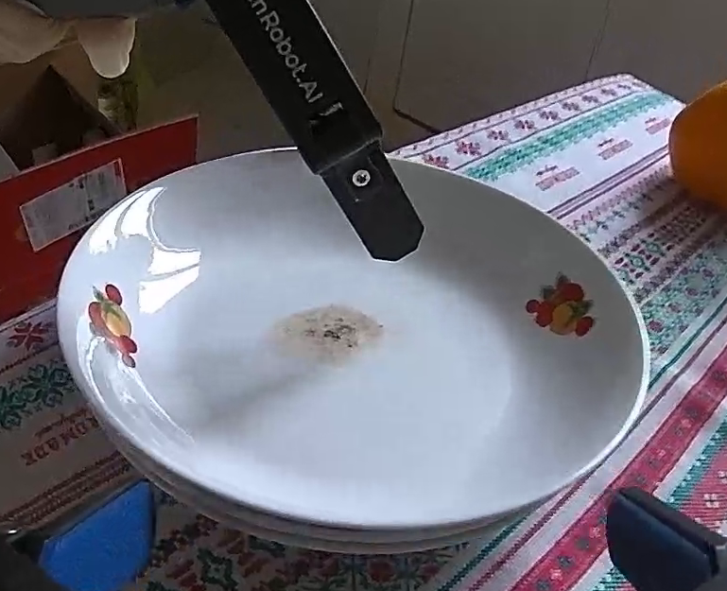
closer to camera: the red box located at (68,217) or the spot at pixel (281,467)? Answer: The spot at pixel (281,467).
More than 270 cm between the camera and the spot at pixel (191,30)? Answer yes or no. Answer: No.
